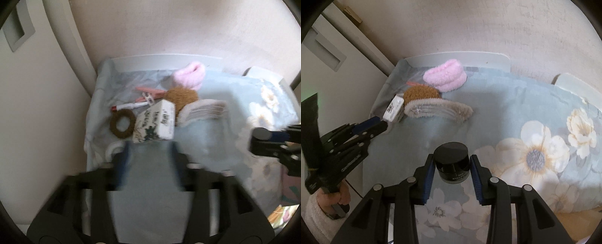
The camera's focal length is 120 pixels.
> Depth check: is the red-capped pen at <130, 107> in front of the white roll at <113, 147> from the camera's point of view?
No
> the depth at point <174, 33>? Use a full sentence.
The distance between the camera and point <174, 33> comes out to 7.4 inches.
> camera to point <133, 67> distance pls
Use a full sentence.
Along the camera's viewing axis, point <133, 67> is 10.5 inches out.
> i need the depth for point <184, 42>
Use a full sentence.
The z-distance from the camera to point <184, 42> is 8.2 inches.
> Distance of point <149, 219> from the lens? Use a full sentence.
Point <149, 219> appears at a camera distance of 5.1 inches.
> depth of point <149, 49>
Use a full sentence.
Seen from the camera, point <149, 49> lies at a depth of 9.0 inches.
> Is distance camera to point <87, 60> smaller than 6 inches?
No
